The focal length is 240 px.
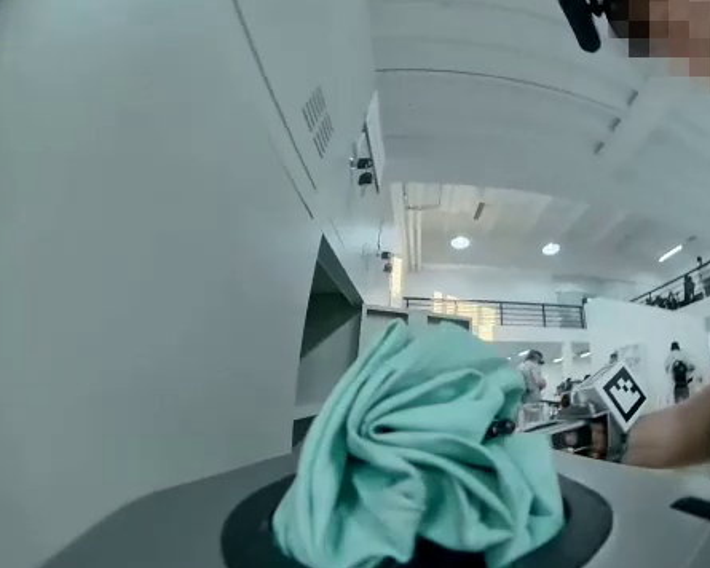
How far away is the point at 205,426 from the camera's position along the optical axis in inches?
4.70

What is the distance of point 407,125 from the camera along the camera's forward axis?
1.591m

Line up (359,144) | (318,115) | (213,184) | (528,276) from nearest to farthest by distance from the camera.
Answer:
(213,184) → (318,115) → (359,144) → (528,276)

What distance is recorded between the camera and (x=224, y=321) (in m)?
0.148

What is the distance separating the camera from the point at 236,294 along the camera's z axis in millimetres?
161

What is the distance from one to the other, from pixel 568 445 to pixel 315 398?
452 mm

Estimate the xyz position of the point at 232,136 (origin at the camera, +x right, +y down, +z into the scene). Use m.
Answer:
(-0.081, -0.095, 0.146)

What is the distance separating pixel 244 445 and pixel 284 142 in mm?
242

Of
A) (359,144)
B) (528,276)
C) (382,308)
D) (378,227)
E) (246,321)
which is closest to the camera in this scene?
(246,321)

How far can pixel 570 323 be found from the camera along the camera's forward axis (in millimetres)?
3689

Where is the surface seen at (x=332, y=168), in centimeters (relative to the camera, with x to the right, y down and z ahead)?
(-3.3, -15.4, 32.1)

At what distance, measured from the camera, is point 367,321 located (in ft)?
1.693

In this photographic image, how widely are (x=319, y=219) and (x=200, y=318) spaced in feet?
0.632

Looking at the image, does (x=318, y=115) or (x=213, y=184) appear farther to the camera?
(x=318, y=115)

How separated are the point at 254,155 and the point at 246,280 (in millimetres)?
89

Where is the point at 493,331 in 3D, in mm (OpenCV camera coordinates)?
(2732, 883, 4186)

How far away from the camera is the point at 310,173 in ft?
0.851

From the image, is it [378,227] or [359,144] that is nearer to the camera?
[359,144]

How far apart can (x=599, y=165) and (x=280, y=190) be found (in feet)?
7.572

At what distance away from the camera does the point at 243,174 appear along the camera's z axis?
162 millimetres

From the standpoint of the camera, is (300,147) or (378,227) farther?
(378,227)

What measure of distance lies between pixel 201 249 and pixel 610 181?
2417mm

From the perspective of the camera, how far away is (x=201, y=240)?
13.3 cm
